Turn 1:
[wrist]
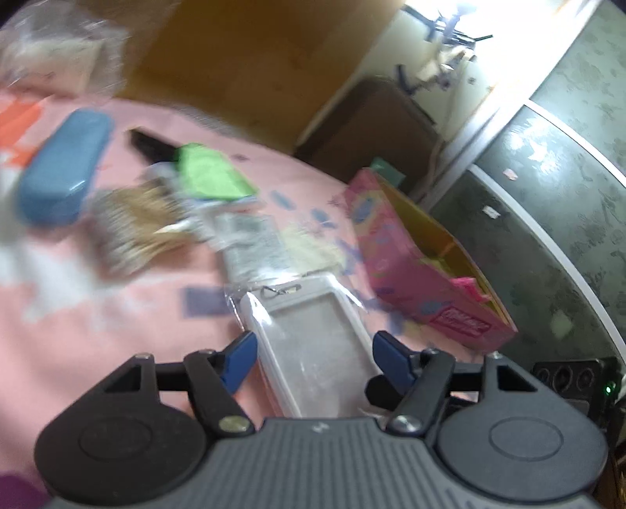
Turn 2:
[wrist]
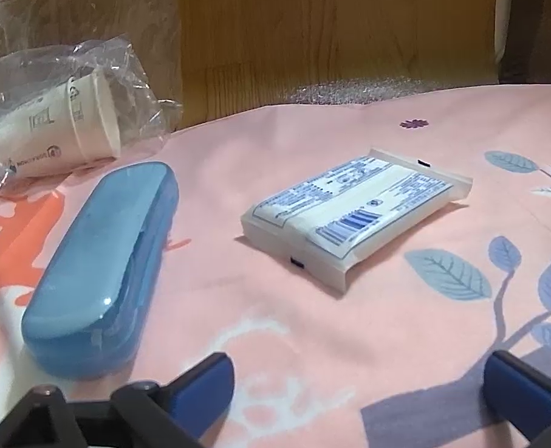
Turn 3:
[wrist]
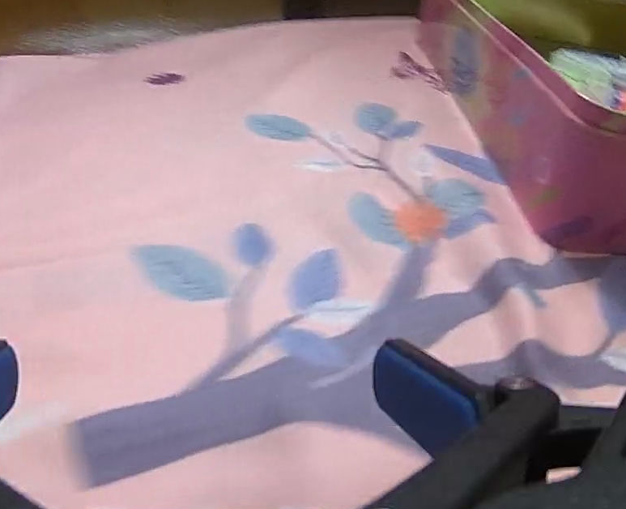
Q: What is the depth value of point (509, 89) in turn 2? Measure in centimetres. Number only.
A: 41.4
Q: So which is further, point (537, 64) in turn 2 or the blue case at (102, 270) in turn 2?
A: point (537, 64) in turn 2
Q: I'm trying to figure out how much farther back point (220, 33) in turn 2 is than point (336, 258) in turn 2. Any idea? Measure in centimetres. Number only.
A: 24.0
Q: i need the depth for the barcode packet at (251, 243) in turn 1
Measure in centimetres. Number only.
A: 22.4
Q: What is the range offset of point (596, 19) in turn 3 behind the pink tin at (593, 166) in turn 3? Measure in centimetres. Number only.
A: 26.5
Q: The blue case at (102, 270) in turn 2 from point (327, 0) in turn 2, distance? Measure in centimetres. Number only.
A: 36.6
